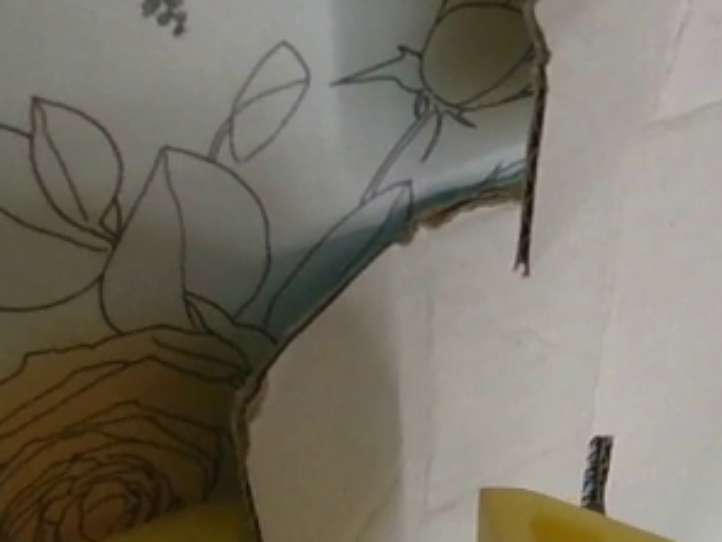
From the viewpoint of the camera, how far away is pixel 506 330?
11.0 centimetres

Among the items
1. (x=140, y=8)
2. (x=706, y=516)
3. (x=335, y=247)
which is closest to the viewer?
(x=140, y=8)

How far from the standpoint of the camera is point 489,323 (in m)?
0.107

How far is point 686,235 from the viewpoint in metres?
0.125

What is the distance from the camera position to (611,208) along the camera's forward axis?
0.112 meters

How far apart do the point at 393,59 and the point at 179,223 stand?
0.023 meters

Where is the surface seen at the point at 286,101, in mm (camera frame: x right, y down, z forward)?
(-6, -14, 77)

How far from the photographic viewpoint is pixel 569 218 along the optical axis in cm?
10.7

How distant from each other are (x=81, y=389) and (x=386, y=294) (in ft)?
0.099

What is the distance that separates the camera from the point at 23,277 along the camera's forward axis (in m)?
0.071

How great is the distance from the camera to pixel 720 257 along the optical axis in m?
0.132

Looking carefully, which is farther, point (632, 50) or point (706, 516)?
point (706, 516)

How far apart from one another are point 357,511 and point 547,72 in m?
0.051

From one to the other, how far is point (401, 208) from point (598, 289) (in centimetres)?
3.8

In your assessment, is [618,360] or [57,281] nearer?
[57,281]

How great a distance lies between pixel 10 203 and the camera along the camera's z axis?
0.068m

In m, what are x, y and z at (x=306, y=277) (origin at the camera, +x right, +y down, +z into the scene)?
(-0.005, 0.000, 0.088)

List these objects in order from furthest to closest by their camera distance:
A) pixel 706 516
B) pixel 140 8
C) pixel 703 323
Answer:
pixel 706 516 → pixel 703 323 → pixel 140 8

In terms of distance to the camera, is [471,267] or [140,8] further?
[471,267]

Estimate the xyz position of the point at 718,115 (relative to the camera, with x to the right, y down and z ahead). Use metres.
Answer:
(0.044, -0.019, 0.116)

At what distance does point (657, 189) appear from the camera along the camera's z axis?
115 mm

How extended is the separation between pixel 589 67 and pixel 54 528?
6.7 centimetres
